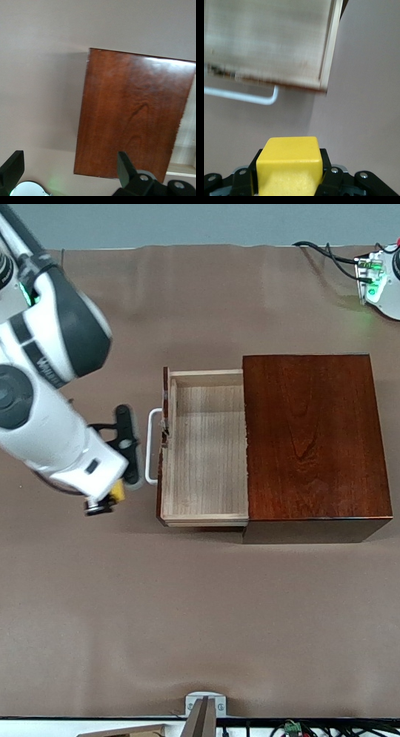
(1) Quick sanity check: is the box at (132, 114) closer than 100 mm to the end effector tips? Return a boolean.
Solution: False
